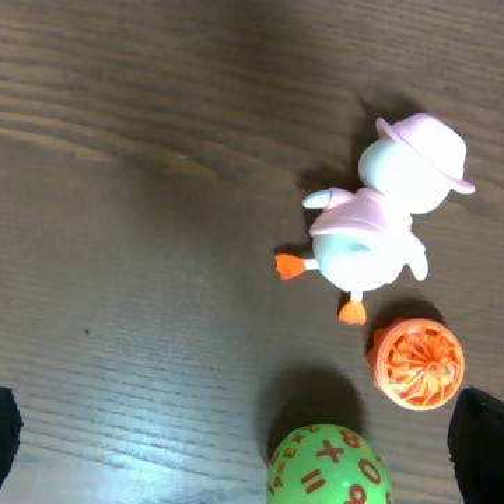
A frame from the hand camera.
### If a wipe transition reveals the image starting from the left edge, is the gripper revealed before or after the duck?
Before.

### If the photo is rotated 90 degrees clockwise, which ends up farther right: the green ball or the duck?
The duck.

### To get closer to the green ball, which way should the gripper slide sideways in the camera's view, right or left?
Right.

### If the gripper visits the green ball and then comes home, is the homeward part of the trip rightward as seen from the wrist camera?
No.

